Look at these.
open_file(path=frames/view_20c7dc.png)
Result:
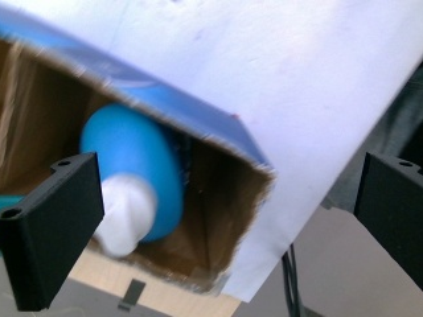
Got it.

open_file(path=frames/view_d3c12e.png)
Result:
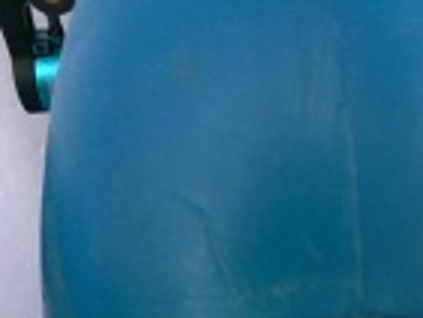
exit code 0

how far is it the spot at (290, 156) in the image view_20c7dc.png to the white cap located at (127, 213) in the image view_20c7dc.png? 0.254 metres
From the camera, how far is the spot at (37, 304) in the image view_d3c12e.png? 0.319 metres
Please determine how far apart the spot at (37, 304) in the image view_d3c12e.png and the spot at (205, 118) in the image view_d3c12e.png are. 0.280 metres
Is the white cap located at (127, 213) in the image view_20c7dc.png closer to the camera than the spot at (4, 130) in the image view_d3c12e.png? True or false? true
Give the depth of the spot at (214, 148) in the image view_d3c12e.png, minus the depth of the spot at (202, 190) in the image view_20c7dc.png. -0.278 metres
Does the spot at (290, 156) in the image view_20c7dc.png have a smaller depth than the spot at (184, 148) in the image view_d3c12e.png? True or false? false
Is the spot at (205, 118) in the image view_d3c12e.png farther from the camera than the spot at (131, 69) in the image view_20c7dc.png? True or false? false
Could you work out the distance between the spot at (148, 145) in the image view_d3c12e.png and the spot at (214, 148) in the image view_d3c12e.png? 0.007 metres
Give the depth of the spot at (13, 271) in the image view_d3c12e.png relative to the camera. 0.312 metres
